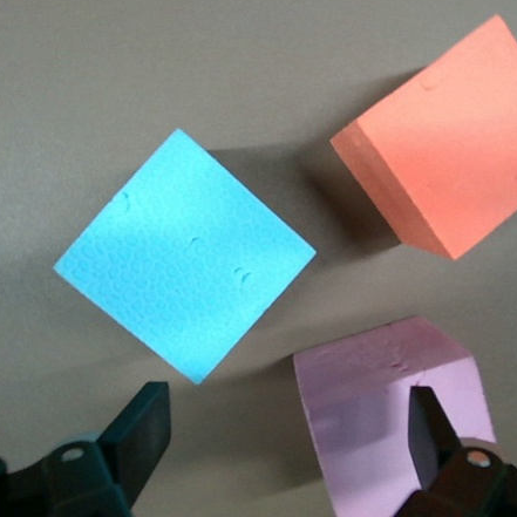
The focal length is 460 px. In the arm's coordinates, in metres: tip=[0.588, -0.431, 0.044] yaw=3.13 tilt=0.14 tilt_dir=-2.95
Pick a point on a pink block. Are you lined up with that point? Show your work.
Pink block: at (356, 379)
Where the gripper would land: (281, 366)
Error right in the image ~ 0.026 m
Error up in the image ~ 0.009 m (measured in the arm's xy plane; from this camera angle, the point appears below the landing spot)
Image right, in the arm's axes = (cos(yaw), sin(yaw)) = (cos(3.13), sin(3.13)) = (-1.000, 0.012)
Image up, in the arm's axes = (-sin(yaw), cos(yaw)) = (-0.012, -1.000)
Move = error right * image right + error up * image up = 0.026 * (-1.000, 0.012) + 0.009 * (-0.012, -1.000) = (-0.026, -0.009) m
New position = tip + move = (0.588, -0.431) + (-0.026, -0.009) = (0.562, -0.440) m
Distance to move = sqrt((-0.026)**2 + (-0.009)**2) = 0.028 m
Lined up (within 0.02 m)? 0.028 >= 0.02, so no
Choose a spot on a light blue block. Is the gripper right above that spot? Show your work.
Light blue block: at (185, 258)
Where the gripper would land: (281, 366)
Error right in the image ~ -0.033 m
Error up in the image ~ 0.059 m
Image right, in the arm's axes = (cos(yaw), sin(yaw)) = (cos(3.13), sin(3.13)) = (-1.000, 0.012)
Image up, in the arm's axes = (-sin(yaw), cos(yaw)) = (-0.012, -1.000)
Move = error right * image right + error up * image up = -0.033 * (-1.000, 0.012) + 0.059 * (-0.012, -1.000) = (0.032, -0.059) m
New position = tip + move = (0.588, -0.431) + (0.032, -0.059) = (0.620, -0.490) m
Distance to move = sqrt(0.032**2 + (-0.059)**2) = 0.067 m
Lined up (within 0.02 m)? 0.067 >= 0.02, so no
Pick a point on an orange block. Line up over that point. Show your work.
Orange block: at (471, 138)
Where the gripper would land: (281, 366)
Error right in the image ~ 0.065 m
Error up in the image ~ 0.096 m
Image right, in the arm's axes = (cos(yaw), sin(yaw)) = (cos(3.13), sin(3.13)) = (-1.000, 0.012)
Image up, in the arm's axes = (-sin(yaw), cos(yaw)) = (-0.012, -1.000)
Move = error right * image right + error up * image up = 0.065 * (-1.000, 0.012) + 0.096 * (-0.012, -1.000) = (-0.066, -0.095) m
New position = tip + move = (0.588, -0.431) + (-0.066, -0.095) = (0.522, -0.526) m
Distance to move = sqrt((-0.066)**2 + (-0.095)**2) = 0.116 m
Already lined up (within 0.02 m)? 0.116 >= 0.02, so no
